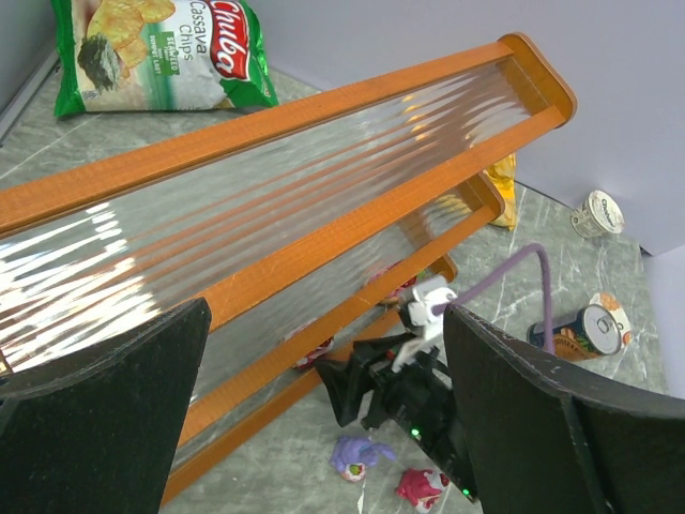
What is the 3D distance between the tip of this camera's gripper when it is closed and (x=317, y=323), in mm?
225

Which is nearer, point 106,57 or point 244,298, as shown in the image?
point 244,298

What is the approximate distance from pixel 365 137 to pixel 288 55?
1.476ft

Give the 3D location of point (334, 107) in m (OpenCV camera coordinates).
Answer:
(-0.005, -0.106, 0.291)

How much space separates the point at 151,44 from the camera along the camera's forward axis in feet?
1.65

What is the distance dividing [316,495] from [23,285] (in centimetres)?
38.9

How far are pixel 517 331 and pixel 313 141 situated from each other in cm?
53.4

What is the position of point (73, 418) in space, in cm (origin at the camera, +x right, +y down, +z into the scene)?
(-4.9, 2.9, 7.6)

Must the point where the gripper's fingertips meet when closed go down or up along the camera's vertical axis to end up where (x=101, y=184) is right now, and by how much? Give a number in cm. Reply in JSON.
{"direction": "up", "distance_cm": 5.5}

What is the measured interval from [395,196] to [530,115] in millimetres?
233

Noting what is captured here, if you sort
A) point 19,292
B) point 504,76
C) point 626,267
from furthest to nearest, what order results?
1. point 626,267
2. point 504,76
3. point 19,292

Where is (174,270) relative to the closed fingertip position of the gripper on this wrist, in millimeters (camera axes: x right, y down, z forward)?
(-82, -12, 73)

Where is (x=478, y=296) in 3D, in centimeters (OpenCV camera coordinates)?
(22.1, 5.8, 67.1)

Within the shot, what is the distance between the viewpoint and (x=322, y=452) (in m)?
0.48

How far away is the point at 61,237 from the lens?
0.20m

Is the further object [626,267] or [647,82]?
[626,267]

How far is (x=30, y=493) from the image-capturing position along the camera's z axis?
69mm

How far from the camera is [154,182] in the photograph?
8.84 inches

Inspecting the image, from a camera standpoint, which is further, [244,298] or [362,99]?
[362,99]

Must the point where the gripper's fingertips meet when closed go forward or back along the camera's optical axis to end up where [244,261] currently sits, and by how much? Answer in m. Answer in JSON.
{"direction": "forward", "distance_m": 0.091}

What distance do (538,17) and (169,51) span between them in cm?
48.6

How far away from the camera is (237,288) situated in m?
0.22

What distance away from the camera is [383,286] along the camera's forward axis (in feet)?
1.36

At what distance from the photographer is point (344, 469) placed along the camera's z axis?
46.3cm

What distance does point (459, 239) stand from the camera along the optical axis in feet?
1.57

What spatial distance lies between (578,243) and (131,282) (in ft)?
2.79

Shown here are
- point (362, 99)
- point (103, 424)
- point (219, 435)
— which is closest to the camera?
point (103, 424)
